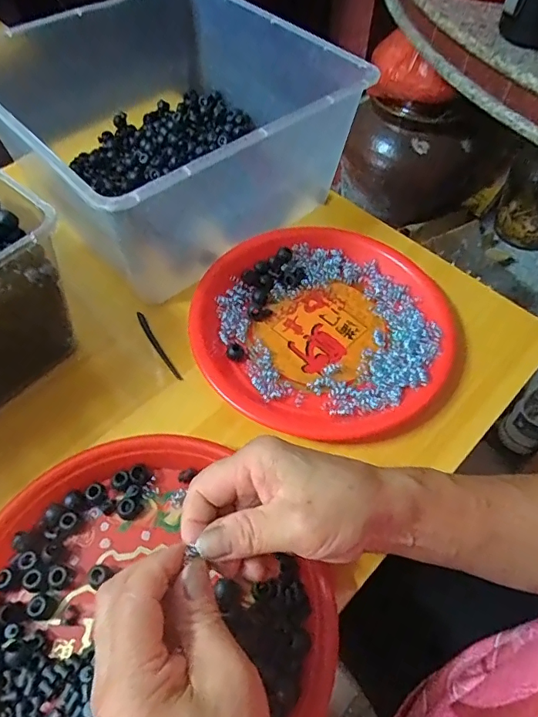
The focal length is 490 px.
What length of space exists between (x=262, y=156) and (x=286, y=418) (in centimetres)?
29.4

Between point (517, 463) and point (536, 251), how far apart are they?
1.880ft

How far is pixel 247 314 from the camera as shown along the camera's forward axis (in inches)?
18.09

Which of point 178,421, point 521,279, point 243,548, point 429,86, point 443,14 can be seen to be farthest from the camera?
point 521,279

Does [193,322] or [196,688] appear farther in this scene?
[193,322]

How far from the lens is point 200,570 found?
24.1 centimetres

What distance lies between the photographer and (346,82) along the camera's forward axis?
480 mm

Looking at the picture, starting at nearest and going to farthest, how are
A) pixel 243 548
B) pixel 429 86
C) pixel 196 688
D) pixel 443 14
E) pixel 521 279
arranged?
pixel 196 688
pixel 243 548
pixel 443 14
pixel 429 86
pixel 521 279

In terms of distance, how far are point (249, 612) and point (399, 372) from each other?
22.0cm

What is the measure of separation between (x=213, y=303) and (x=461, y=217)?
974 mm

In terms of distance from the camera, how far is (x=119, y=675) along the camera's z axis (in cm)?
19.5

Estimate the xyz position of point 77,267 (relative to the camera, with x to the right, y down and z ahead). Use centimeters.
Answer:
(-20.7, -9.8, 53.0)

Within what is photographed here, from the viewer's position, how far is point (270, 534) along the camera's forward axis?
0.242 m

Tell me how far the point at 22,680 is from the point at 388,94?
104.8 cm

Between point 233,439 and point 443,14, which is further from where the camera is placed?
point 443,14

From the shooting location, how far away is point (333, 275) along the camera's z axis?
49.1cm

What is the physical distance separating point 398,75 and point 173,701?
3.326 ft

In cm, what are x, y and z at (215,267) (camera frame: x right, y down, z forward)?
(-5.2, -8.7, 47.3)

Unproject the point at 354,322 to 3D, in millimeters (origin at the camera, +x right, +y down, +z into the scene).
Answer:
(81, -34, 461)

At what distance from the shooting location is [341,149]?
51.0 centimetres

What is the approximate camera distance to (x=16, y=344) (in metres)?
0.379

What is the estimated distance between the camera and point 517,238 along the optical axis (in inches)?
47.57
